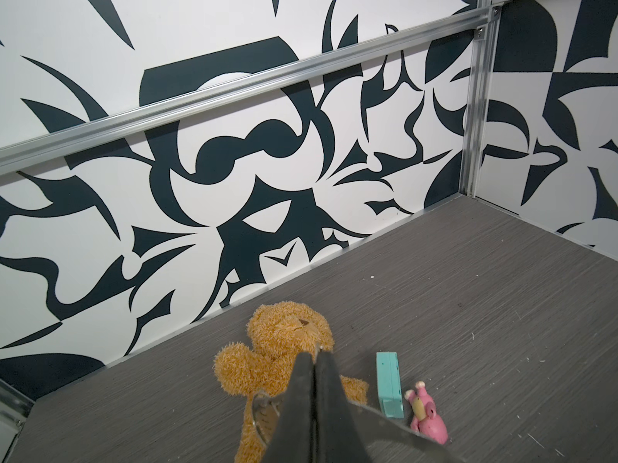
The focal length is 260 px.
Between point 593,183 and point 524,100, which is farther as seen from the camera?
point 524,100

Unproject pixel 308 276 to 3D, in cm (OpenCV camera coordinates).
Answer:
(0.1, 10.1, 64.3)

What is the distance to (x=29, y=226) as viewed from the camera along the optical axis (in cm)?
43.9

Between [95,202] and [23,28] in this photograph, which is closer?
[23,28]

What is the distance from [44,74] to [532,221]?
1.029 metres

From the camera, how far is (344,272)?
0.625 meters

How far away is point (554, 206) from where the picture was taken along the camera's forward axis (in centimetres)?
60.9

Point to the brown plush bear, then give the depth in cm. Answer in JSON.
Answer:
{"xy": [285, 332], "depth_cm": 39.3}

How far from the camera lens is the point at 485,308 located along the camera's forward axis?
473mm

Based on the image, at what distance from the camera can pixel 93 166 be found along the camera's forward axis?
0.437m

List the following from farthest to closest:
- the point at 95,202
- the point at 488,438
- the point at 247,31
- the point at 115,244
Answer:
the point at 115,244
the point at 95,202
the point at 247,31
the point at 488,438

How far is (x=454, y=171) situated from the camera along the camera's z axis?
76.6 cm

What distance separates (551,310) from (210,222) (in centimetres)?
65.2

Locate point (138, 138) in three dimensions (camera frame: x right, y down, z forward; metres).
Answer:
(-0.292, -0.151, 0.443)

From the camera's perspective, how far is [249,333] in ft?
1.476

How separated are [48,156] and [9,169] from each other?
52 mm

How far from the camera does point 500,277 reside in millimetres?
517

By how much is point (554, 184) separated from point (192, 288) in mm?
867
